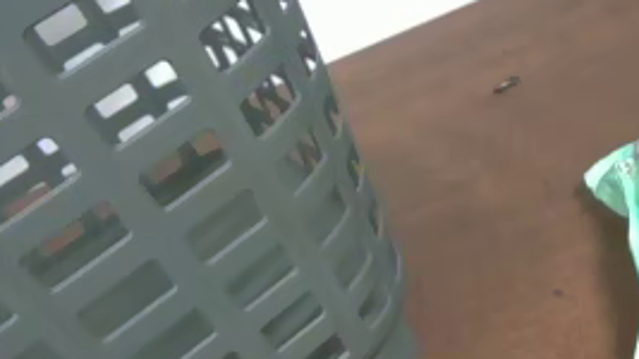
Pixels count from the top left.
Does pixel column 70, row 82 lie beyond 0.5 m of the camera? No.
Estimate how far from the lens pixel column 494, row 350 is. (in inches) Maybe 12.2 in.
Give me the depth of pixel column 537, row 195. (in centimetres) I'd estimate 37.7 cm.
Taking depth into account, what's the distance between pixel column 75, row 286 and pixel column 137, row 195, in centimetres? I get 3.3 cm.
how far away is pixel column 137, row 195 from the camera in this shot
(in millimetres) Close to 226 mm.
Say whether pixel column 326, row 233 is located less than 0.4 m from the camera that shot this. Yes.
